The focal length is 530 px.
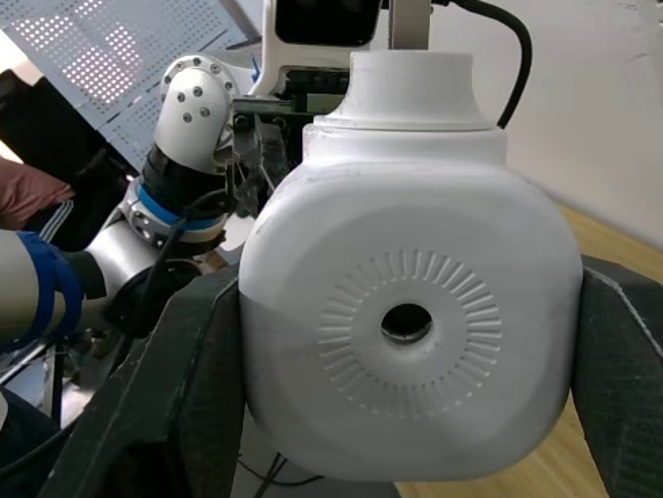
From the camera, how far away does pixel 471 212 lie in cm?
8.0

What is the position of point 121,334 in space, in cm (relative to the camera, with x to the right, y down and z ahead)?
(-13.7, 5.6, 35.7)

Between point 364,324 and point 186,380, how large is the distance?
0.102 feet

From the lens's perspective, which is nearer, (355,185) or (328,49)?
(355,185)

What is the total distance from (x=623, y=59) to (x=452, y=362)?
0.347 m

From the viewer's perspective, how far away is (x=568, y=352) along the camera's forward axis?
0.286 feet

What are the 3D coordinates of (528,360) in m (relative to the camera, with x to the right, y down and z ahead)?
(0.032, 0.018, 0.085)

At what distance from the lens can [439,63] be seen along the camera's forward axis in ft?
0.279

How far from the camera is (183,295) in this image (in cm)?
8.6

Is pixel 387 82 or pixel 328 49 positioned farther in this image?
pixel 328 49

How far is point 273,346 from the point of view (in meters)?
0.086

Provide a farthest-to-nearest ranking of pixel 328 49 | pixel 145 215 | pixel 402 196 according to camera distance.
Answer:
pixel 145 215
pixel 328 49
pixel 402 196

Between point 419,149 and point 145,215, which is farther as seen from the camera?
point 145,215

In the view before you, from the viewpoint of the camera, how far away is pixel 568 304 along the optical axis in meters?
0.085

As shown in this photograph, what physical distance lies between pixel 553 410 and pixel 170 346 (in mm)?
63

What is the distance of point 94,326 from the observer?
0.347 m

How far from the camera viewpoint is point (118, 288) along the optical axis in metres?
0.341

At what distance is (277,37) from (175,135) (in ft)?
0.383

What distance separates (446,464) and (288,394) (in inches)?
1.16

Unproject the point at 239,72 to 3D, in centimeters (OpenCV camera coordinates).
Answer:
(-5.0, -9.7, 28.9)

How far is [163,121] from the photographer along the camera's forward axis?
30.6 cm

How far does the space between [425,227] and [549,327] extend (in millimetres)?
26

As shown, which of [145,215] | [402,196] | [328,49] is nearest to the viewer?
[402,196]
